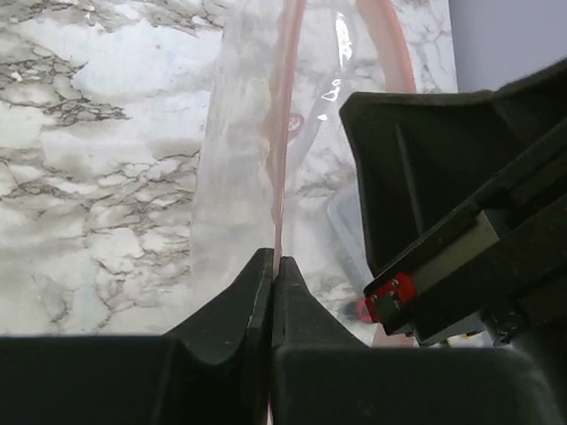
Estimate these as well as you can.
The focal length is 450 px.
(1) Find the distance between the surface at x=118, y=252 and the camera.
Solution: around 39.2 cm
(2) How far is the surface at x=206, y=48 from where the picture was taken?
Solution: around 46.9 cm
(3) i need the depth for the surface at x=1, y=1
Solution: around 36.0 cm
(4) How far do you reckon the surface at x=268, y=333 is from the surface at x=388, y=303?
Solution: around 4.7 cm
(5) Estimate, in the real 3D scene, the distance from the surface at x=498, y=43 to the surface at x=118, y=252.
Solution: around 67.8 cm
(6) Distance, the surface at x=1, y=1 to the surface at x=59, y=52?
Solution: around 5.4 cm
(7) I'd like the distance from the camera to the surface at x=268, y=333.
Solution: around 8.8 cm
